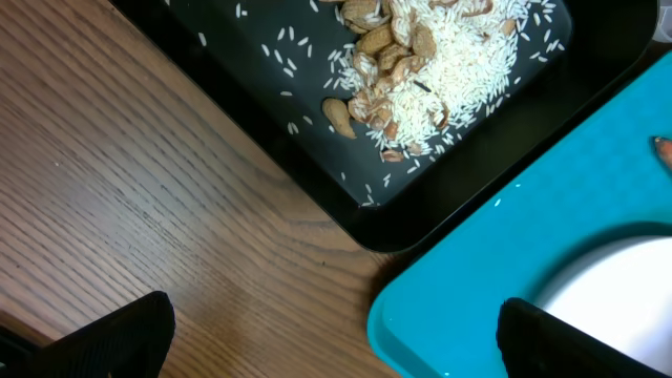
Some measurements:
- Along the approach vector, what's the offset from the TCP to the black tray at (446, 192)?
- ~10.8 cm.
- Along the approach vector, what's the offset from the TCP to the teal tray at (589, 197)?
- ~14.3 cm.
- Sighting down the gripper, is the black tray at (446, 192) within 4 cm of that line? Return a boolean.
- False
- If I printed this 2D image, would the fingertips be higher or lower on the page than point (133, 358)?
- Higher.
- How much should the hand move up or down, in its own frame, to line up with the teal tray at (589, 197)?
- Down: 3.9 cm.
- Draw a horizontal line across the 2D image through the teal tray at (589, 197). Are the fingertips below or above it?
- Below.
